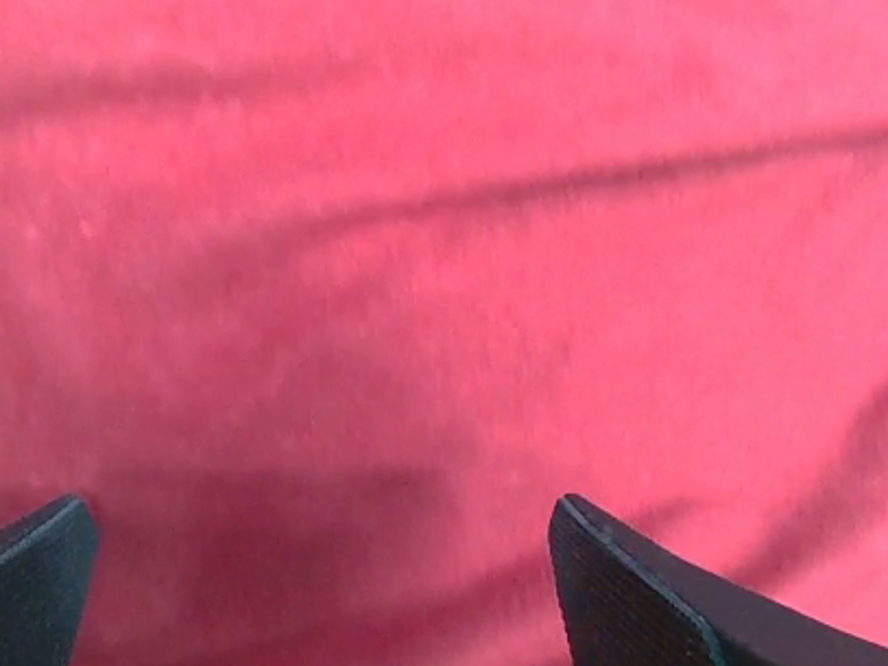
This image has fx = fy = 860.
**I need the distance between the fingertips and the crimson cloth seen at (319, 223). Give it in meters.**
Something like 0.055 m.

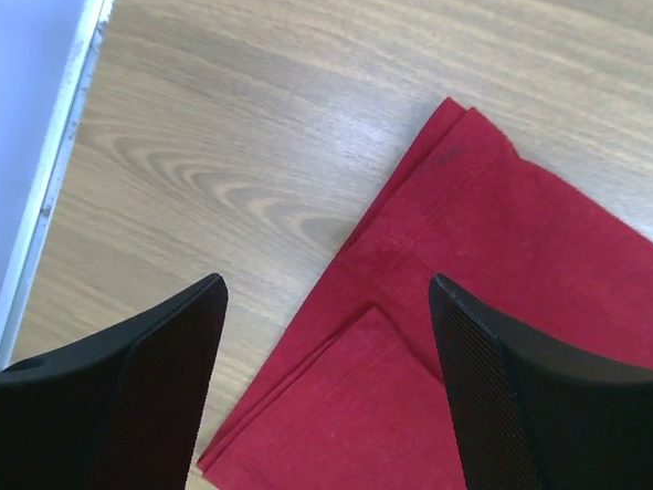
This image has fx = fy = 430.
**I need the distance between the fingertips and the crimson cloth seen at (344, 412). Give it in meters.**
Something like 0.122 m.

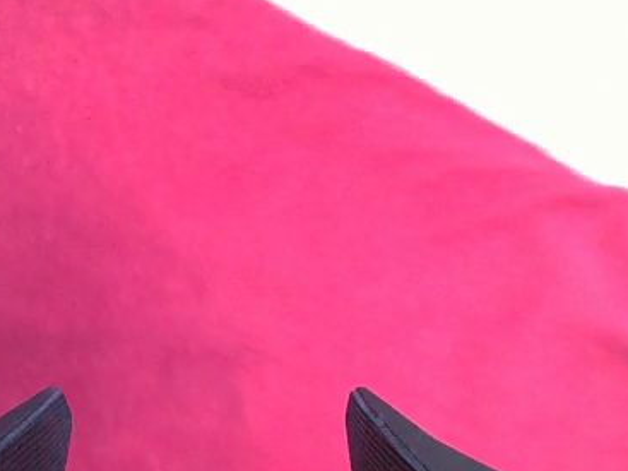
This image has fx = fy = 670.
**I need the distance between the fingertips and the crimson cloth seen at (5, 149). Give it in meters.**
Something like 0.111 m.

